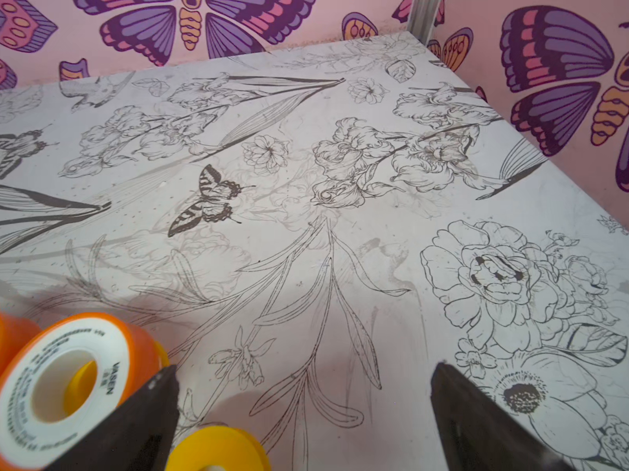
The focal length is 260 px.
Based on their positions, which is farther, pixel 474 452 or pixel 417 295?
pixel 417 295

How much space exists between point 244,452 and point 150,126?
1.137 feet

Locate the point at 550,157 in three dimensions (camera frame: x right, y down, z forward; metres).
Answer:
(0.296, -0.091, 0.342)

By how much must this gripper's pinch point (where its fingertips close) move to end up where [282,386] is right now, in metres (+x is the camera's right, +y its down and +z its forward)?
(-0.018, 0.043, 0.079)

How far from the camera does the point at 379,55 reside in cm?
42.5

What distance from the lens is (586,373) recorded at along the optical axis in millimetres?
180

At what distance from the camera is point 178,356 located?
7.21 inches

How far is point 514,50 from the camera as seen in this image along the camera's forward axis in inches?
14.00

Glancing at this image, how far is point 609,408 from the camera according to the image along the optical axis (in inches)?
6.70

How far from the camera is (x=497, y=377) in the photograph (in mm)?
179

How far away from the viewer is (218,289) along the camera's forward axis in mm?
211

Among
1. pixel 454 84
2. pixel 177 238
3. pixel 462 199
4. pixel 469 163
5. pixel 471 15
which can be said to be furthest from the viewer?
pixel 471 15

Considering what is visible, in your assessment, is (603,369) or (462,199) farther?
(462,199)

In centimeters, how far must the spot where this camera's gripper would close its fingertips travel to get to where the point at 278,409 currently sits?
9.1

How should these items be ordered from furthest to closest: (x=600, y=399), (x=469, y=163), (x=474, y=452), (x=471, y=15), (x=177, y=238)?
(x=471, y=15)
(x=469, y=163)
(x=177, y=238)
(x=600, y=399)
(x=474, y=452)

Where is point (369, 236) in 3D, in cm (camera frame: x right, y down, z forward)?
(4.8, 0.0, 23.9)

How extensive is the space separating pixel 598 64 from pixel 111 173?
1.715 ft

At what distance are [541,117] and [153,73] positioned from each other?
1.803 ft

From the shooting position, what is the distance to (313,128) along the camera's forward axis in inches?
12.71

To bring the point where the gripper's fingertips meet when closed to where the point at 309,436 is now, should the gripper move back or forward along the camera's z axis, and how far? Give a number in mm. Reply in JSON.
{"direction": "forward", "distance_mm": 64}

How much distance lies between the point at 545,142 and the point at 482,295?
26.2 centimetres

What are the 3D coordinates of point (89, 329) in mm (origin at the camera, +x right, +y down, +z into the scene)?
(-129, 50, 147)

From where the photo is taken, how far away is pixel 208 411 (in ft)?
0.55

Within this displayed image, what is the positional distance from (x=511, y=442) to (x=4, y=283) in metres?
0.34

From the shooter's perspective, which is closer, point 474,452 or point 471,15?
point 474,452

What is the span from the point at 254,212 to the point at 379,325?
14.5 cm

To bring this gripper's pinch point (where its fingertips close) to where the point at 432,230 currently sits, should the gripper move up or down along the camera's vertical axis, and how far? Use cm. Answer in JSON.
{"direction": "up", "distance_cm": 5.4}
